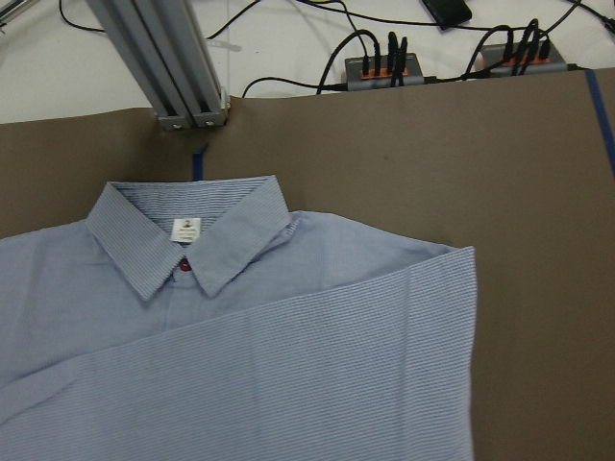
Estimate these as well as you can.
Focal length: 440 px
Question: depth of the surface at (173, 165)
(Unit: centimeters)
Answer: 44.2cm.

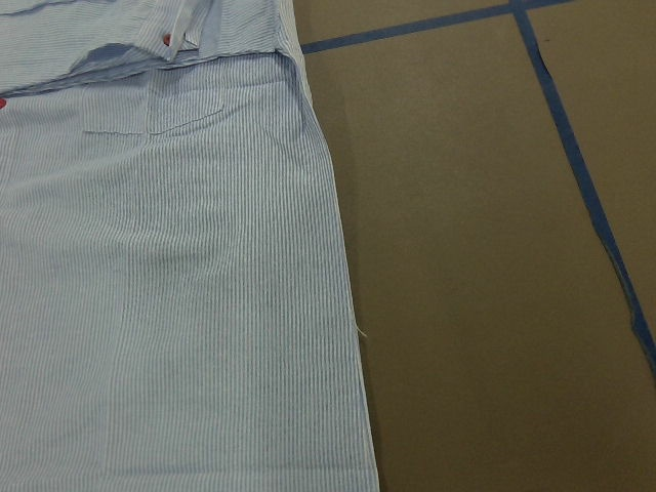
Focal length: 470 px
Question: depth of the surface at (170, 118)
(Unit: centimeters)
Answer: 36.5cm.

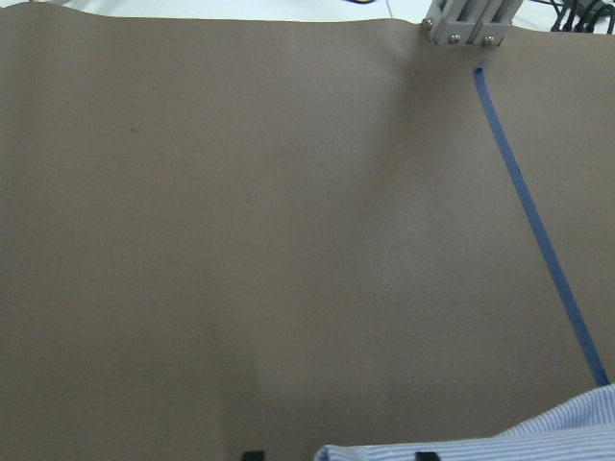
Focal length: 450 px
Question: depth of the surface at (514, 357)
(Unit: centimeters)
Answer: 32.8cm.

